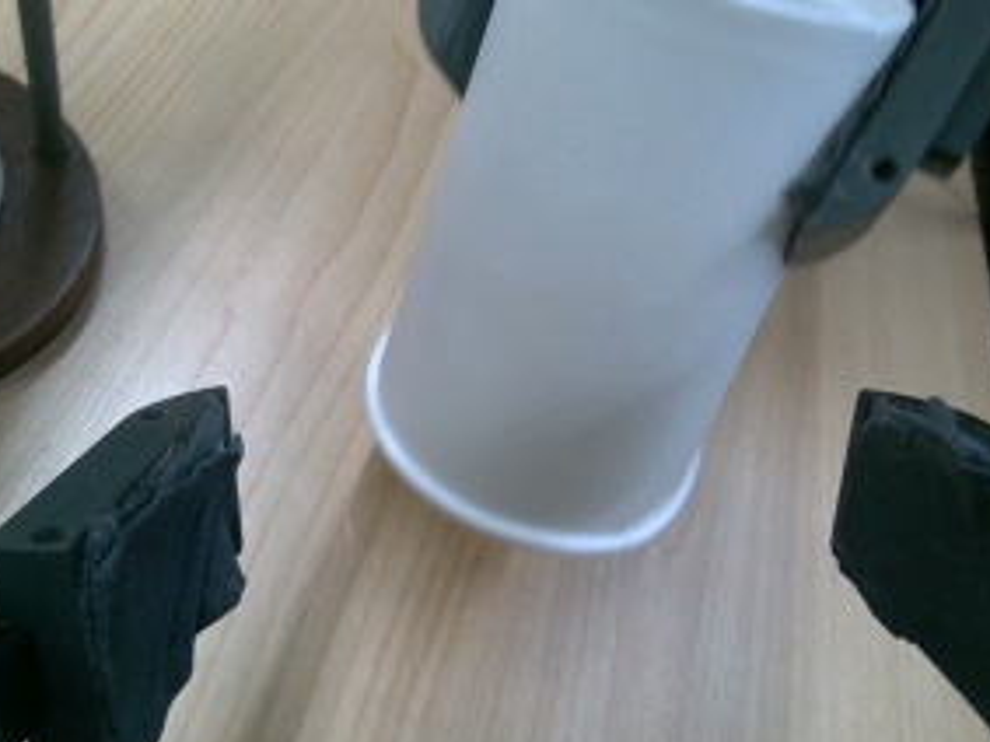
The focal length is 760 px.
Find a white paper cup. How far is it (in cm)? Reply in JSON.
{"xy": [655, 110], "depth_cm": 10.0}
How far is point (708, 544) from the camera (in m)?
0.205
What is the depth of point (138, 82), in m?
0.224
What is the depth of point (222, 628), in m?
0.158
